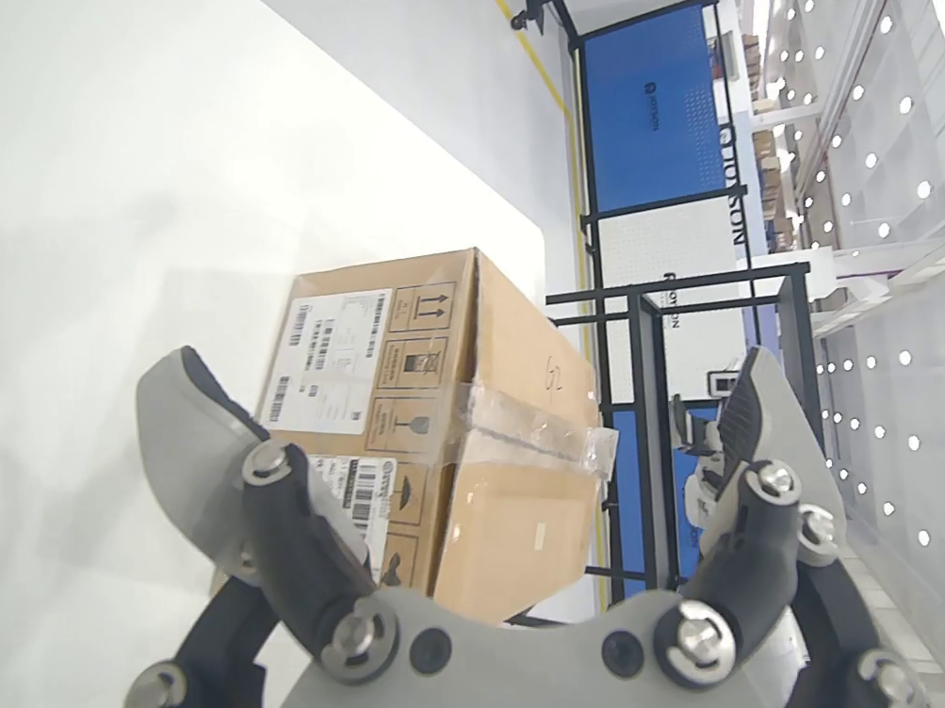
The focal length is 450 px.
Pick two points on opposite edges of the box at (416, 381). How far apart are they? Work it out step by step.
True size: about 33.6 cm
Edge pixels: (335, 270), (566, 585)
Size in pixels = sqrt((566 - 335)^2 + (585 - 270)^2) = 391 px
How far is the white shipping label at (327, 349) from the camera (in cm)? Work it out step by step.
True size: about 9.7 cm
Edge pixels: (310, 431), (339, 294)
Size in pixels = sqrt((339 - 310)^2 + (431 - 294)^2) = 140 px
Distance = focal length * true size / size in pixels = 450 * 9.7 / 140 = 31.2 cm
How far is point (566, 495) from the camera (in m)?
0.41
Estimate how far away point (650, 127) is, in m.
3.33
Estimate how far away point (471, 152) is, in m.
1.97
